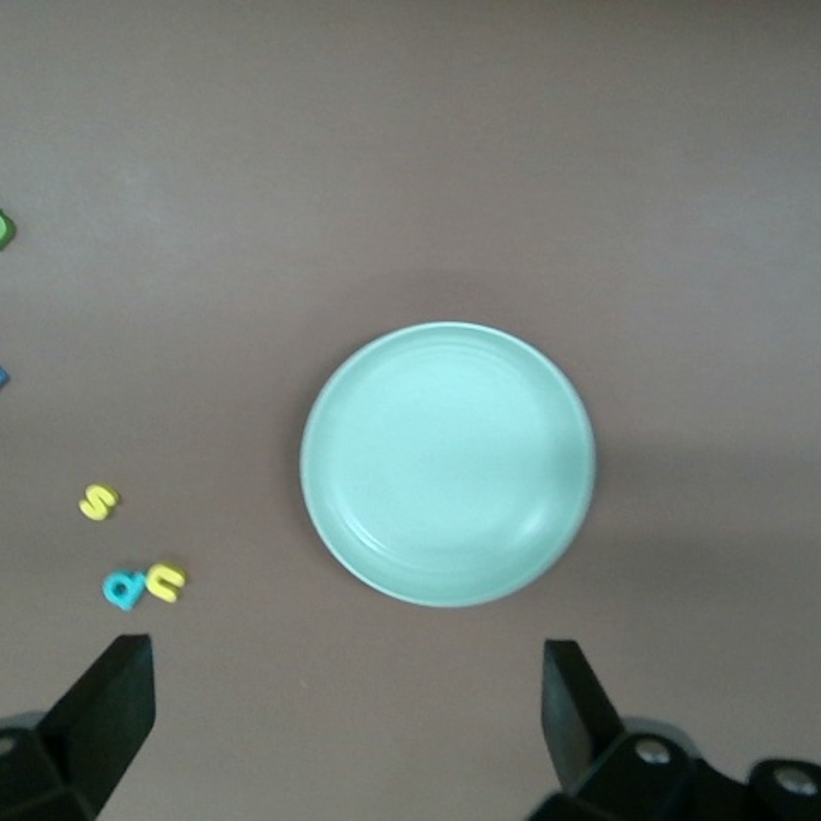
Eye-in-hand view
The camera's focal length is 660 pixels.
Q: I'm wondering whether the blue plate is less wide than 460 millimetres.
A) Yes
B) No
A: A) Yes
